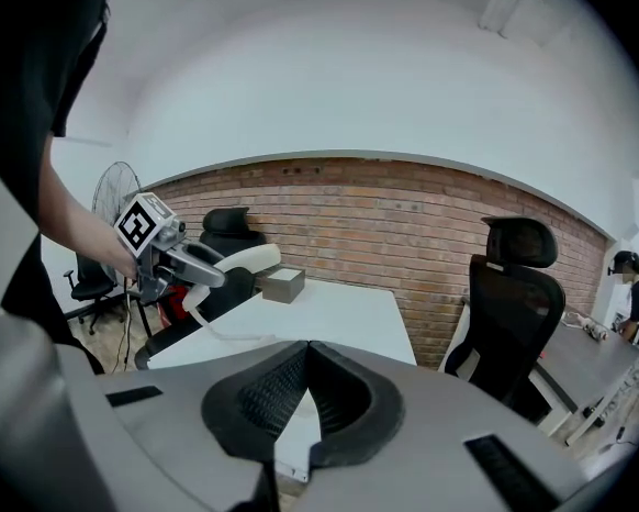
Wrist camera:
**what depth is the handset near (x=244, y=257) at
I need it in millimetres.**
245 mm

**what depth is the surface at (x=324, y=298) at
I need it in millimetres.**
738 mm

**what depth is the surface at (x=175, y=241) at
I need it in millimetres.**
212 mm

